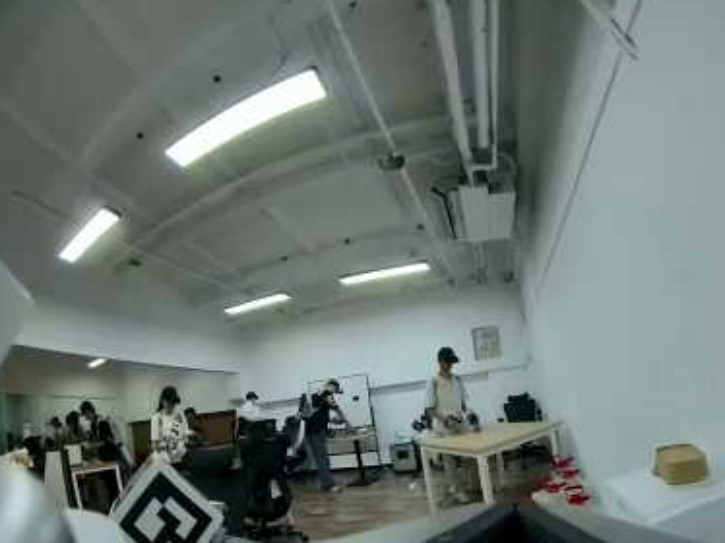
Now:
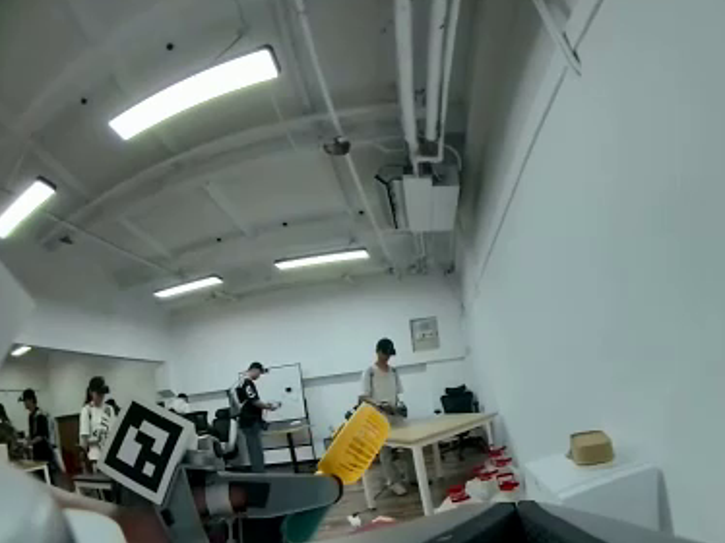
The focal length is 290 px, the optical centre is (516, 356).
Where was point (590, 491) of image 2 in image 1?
[683, 514]
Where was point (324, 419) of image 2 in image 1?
[390, 427]
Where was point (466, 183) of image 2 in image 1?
[521, 189]
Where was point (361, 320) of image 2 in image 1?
[425, 331]
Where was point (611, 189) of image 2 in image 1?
[690, 173]
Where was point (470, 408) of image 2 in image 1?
[533, 416]
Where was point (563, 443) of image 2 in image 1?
[647, 458]
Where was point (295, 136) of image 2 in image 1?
[350, 155]
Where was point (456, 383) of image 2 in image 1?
[519, 390]
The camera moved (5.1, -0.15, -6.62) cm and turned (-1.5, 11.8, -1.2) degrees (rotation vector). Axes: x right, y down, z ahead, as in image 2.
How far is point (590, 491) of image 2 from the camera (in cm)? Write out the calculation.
Match in image 1: (683, 514)
Lens distortion: too large to triangulate
Depth by eye: about 64.7 cm
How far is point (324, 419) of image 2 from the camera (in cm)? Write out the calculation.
Match in image 1: (390, 427)
Lens distortion: too large to triangulate
Depth by eye: about 431.5 cm
